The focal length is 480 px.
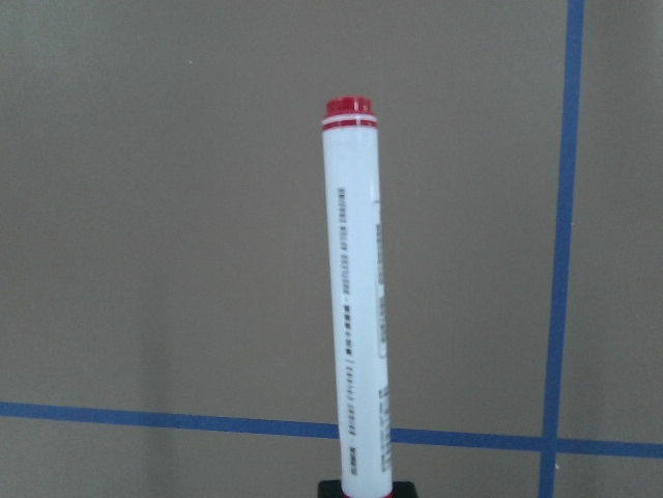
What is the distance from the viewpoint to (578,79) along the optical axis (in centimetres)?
30.9

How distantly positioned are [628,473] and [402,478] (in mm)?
152

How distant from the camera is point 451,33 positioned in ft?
1.02

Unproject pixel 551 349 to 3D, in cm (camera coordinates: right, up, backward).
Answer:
(14.6, -6.5, -31.9)

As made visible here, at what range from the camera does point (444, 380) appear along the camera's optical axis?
0.32m

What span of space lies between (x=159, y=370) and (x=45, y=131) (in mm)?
178

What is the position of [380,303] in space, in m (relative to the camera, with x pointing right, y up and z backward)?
(0.012, -0.013, -0.122)

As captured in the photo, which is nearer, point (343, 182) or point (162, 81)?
point (343, 182)

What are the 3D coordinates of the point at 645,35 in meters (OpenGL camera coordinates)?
(0.202, 0.138, -0.306)

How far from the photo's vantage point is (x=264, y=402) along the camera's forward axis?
0.33 m

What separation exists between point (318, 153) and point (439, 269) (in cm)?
11.1

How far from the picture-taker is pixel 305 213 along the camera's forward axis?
0.32 metres

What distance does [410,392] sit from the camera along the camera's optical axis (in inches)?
12.75

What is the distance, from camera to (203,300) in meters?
0.33

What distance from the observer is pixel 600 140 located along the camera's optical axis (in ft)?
1.02

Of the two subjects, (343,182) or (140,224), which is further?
(140,224)

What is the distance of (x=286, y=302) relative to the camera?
323 millimetres

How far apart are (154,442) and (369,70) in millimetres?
290

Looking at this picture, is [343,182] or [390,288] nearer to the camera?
[343,182]

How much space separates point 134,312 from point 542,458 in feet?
0.96

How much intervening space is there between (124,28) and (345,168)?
0.902ft
